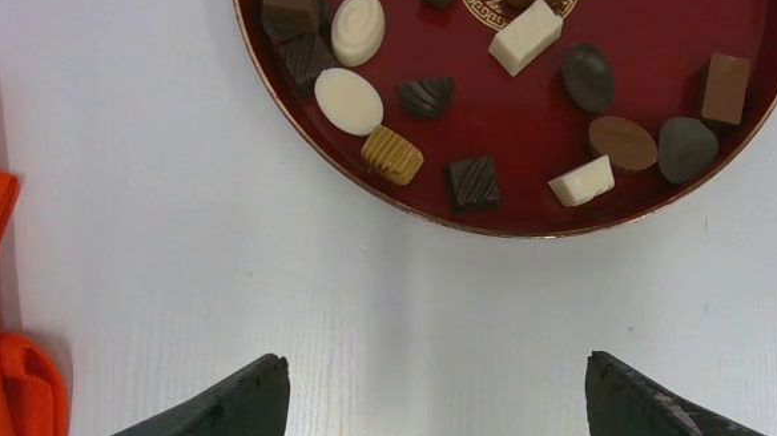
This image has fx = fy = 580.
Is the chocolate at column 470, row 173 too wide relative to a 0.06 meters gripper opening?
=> No
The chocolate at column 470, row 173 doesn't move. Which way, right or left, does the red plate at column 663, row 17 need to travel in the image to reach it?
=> Left
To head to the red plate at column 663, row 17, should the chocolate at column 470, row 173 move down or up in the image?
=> Up
